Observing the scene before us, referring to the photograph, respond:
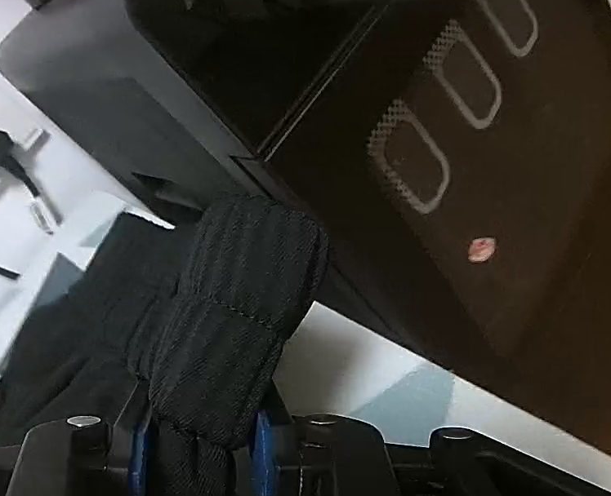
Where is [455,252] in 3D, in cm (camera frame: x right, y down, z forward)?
(8.5, 0.3, 33.8)

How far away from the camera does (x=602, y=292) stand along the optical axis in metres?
0.494

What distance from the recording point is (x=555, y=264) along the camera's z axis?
42.1 centimetres

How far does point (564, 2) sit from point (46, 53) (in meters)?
0.324

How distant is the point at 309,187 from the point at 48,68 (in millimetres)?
169

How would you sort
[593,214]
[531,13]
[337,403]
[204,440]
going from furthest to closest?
1. [593,214]
2. [531,13]
3. [337,403]
4. [204,440]

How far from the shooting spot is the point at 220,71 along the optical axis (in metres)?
0.219

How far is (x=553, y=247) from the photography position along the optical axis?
0.413 meters

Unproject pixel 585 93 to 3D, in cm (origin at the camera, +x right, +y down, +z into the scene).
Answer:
(20.6, -10.8, 39.6)

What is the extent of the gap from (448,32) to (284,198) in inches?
4.95

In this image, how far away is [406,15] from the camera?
0.884 feet

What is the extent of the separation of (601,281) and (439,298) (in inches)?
9.30

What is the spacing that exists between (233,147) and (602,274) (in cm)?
38.2

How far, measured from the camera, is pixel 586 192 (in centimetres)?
42.9

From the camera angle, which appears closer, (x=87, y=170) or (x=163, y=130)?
(x=163, y=130)

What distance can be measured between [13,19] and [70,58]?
23.0 centimetres

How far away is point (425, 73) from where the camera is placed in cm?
28.7

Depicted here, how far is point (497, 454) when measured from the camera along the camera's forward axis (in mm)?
84

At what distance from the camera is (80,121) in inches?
14.71

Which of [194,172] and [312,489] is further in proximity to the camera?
[194,172]

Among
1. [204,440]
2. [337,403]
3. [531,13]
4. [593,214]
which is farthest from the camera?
[593,214]

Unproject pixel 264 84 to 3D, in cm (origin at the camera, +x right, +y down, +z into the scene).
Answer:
(-1.5, -6.4, 23.2)
